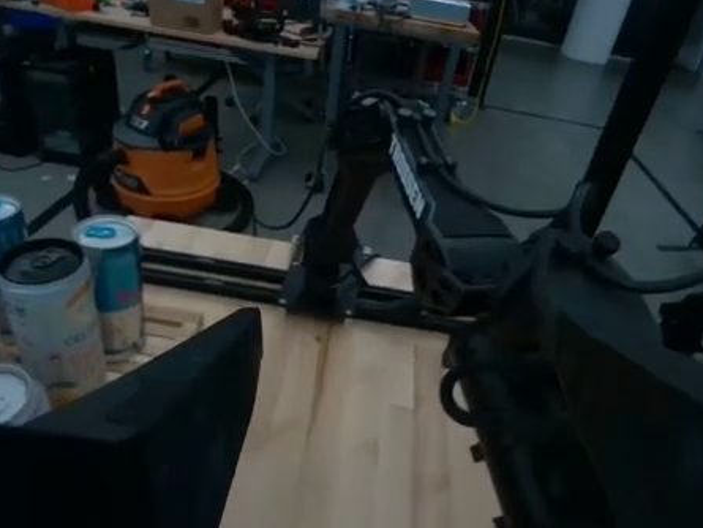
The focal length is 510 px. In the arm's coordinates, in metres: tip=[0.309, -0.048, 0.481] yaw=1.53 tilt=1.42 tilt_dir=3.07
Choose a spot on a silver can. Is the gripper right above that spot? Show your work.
Silver can: pixel (43, 280)
Where the gripper would land: below the picture
Error right in the picture: about -0.208 m
Error up in the picture: about 0.206 m
Picture right, in the arm's axes = (cos(yaw), sin(yaw)) = (cos(1.53), sin(1.53)) = (0.041, 0.999)
Picture up, in the arm's axes = (-sin(yaw), cos(yaw)) = (-0.999, 0.041)
Move = error right * picture right + error up * picture up = -0.208 * (0.041, 0.999) + 0.206 * (-0.999, 0.041) = (-0.214, -0.199) m
Target = tip + move = (0.309, -0.048) + (-0.214, -0.199) = (0.095, -0.247) m
Length of the move = sqrt((-0.214)^2 + (-0.199)^2) = 0.292 m
Lined up (within 0.02 m)? 0.292 >= 0.02, so no
